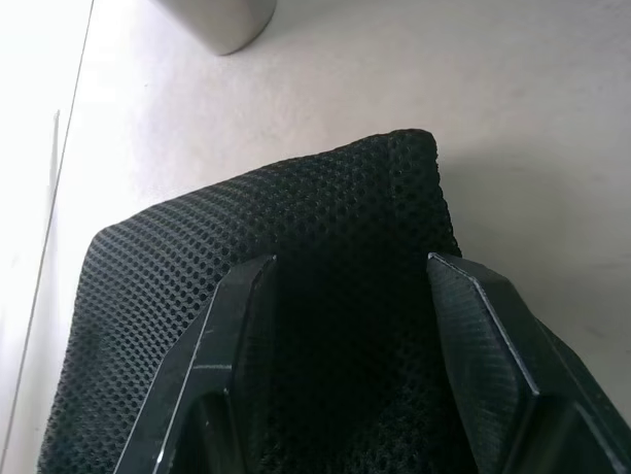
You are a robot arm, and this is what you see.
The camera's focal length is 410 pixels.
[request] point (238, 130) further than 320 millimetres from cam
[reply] nope
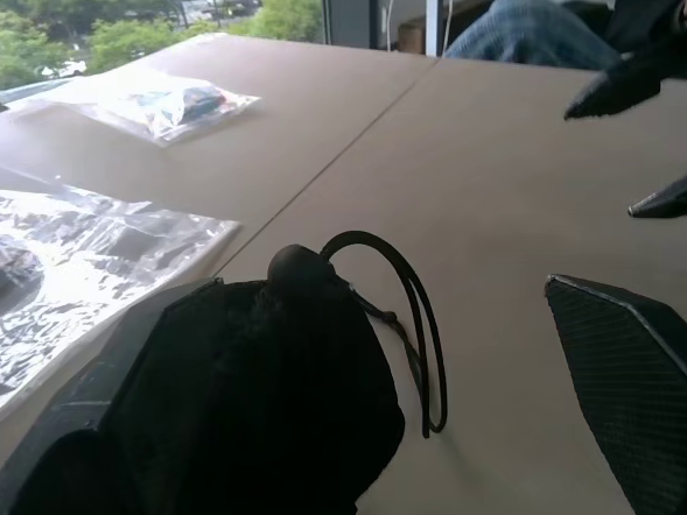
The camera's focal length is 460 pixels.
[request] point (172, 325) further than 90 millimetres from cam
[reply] nope
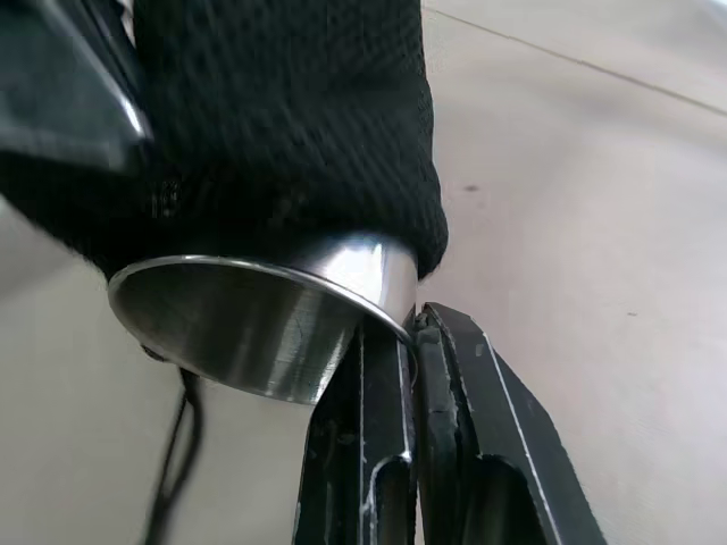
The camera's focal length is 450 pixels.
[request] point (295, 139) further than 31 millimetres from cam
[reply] yep
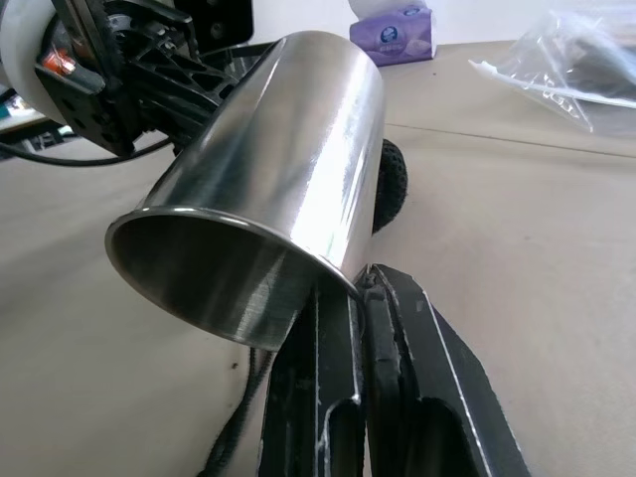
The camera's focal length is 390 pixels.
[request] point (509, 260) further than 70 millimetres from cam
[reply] yep
